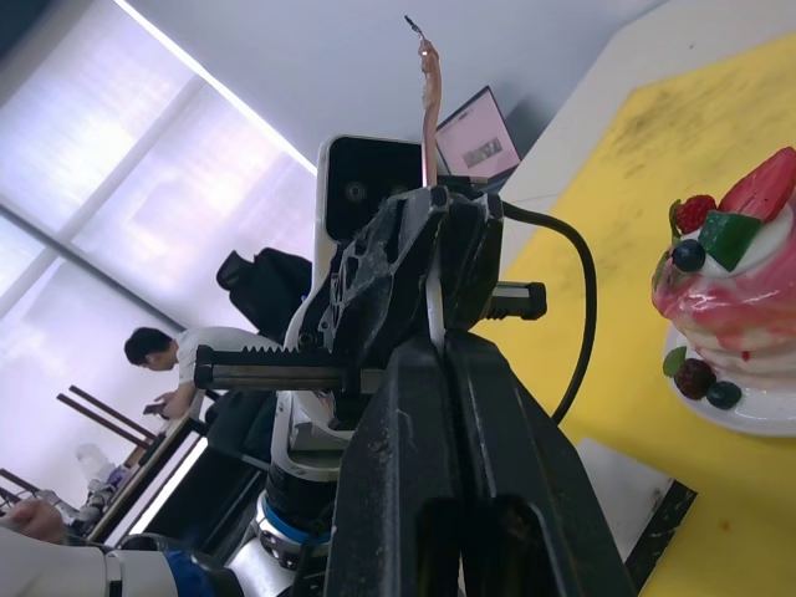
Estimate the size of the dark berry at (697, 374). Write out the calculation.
True size ≈ 2.0 cm
Edge pixels: (684, 395), (705, 363)
Size in pixels = √((705 − 684)² + (395 − 363)²) = 38 px
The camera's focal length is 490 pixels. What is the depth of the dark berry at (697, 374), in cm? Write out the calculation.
Depth = focal length × true size ÷ size in pixels = 490 × 2.0 ÷ 38 = 25.8 cm
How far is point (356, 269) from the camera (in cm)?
12.8
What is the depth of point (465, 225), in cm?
9.4
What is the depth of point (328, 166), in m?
0.194
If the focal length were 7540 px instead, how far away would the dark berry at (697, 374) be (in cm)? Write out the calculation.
Depth = focal length × true size ÷ size in pixels = 7540 × 2.0 ÷ 38 = 396.8 cm
